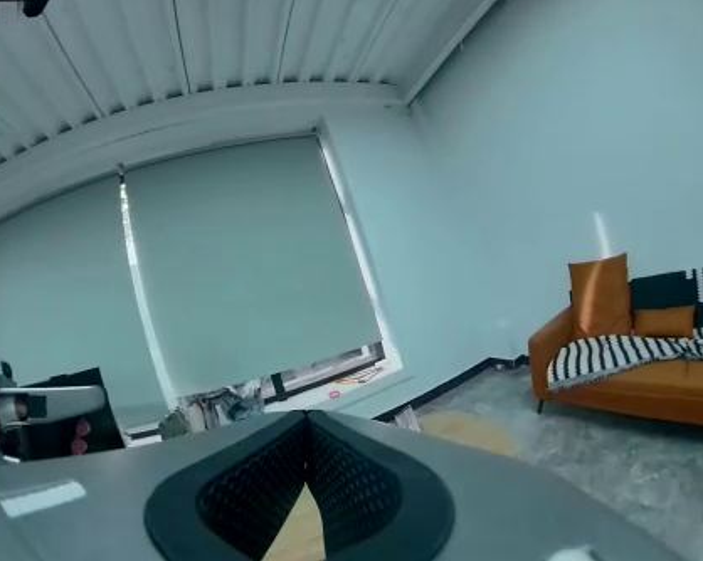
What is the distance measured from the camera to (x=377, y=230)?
6.653ft

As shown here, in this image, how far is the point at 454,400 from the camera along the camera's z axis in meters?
1.919

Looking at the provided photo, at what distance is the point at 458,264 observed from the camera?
7.565 ft

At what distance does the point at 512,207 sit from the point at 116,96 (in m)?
3.187

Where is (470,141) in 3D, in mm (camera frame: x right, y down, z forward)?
(1060, -1193, 2006)

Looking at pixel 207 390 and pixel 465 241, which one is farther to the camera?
pixel 465 241

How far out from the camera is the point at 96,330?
1.288 meters

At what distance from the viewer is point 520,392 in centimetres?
171.4

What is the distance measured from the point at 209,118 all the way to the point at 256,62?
22.78 inches

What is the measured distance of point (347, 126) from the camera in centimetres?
209.2

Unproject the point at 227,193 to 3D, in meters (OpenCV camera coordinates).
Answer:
(-0.969, -0.707, 1.803)

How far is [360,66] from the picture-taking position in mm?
1905

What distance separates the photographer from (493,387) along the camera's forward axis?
192.7cm

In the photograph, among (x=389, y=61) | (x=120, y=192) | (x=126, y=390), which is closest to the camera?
(x=126, y=390)

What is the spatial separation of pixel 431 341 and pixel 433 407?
533 millimetres

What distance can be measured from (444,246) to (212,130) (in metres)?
2.242

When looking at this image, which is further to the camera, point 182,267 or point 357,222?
point 357,222

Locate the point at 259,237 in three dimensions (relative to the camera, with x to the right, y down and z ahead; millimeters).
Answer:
(-703, -339, 1850)

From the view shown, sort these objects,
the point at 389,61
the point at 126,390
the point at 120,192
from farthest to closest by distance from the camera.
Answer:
the point at 389,61
the point at 120,192
the point at 126,390

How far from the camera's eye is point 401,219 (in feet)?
7.004

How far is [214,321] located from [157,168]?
1376 millimetres

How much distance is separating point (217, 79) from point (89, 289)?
1.943m

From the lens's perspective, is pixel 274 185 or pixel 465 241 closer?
pixel 274 185
